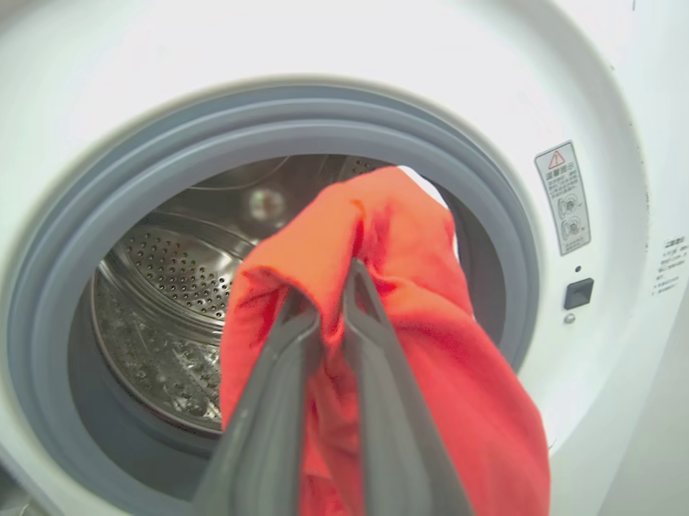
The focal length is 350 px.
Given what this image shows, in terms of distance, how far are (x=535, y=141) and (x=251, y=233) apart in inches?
18.20

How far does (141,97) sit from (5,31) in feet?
0.167

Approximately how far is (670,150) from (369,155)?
191 millimetres

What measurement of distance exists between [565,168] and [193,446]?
1.208 ft

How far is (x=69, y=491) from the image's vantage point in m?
0.227

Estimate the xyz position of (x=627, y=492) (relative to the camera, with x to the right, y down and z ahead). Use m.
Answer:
(0.456, 0.380, 0.565)

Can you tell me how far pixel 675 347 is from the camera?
798mm

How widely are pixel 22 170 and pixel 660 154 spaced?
0.340 m

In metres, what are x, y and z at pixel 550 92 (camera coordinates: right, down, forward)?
(0.113, -0.091, 0.193)

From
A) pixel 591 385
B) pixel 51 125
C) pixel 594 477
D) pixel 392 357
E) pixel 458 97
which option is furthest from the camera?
pixel 594 477

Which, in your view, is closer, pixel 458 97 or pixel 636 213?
pixel 458 97

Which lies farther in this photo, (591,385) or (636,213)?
(591,385)

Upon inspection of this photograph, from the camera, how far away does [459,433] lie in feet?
0.321

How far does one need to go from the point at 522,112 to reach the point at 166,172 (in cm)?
18.9

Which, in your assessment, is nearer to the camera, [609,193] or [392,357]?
[392,357]

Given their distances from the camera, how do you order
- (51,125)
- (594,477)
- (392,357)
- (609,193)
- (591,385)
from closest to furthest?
(392,357) → (51,125) → (609,193) → (591,385) → (594,477)

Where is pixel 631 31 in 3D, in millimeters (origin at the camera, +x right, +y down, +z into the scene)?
(146, -115, 173)

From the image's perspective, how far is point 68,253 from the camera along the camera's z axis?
16.4cm

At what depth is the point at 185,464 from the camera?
292mm

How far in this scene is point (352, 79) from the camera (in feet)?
0.543

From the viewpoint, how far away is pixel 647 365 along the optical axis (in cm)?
30.9

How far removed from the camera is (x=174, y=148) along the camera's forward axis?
0.519ft

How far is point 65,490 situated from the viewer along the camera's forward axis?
0.740ft
